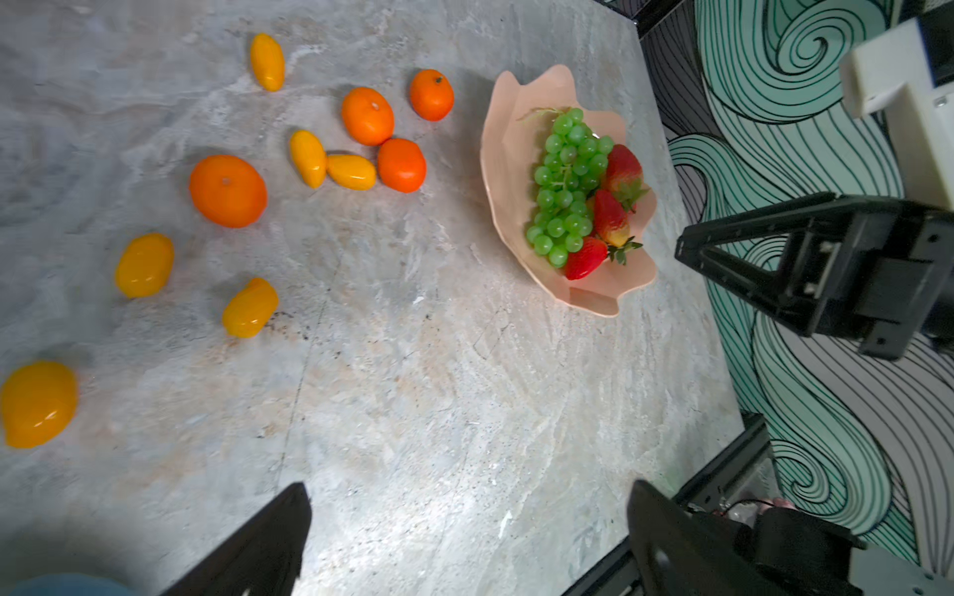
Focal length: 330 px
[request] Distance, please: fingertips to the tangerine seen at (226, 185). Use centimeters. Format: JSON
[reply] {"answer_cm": 23}
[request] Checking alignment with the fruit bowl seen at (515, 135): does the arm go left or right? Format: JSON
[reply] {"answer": "right"}
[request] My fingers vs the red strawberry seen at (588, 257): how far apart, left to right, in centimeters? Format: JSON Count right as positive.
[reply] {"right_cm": 12}
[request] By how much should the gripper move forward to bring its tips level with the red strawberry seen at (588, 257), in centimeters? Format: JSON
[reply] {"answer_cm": 27}
